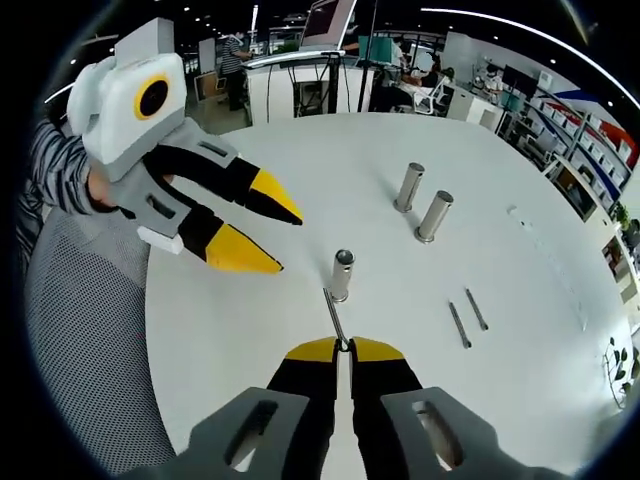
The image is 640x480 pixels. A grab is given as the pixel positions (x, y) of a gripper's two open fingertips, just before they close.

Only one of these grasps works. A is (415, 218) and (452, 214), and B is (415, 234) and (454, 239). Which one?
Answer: A

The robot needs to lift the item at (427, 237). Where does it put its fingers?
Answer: [[418, 206], [450, 225]]

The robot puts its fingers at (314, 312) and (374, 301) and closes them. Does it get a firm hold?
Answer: No

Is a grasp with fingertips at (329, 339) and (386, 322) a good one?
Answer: No

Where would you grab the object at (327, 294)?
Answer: [[319, 290], [364, 287]]

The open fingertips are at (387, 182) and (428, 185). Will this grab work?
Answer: Yes

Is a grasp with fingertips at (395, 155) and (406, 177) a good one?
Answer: No

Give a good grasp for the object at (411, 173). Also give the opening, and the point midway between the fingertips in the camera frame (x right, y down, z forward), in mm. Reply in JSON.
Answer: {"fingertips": [[394, 180], [424, 193]], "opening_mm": 41, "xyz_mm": [93, -71, 243]}

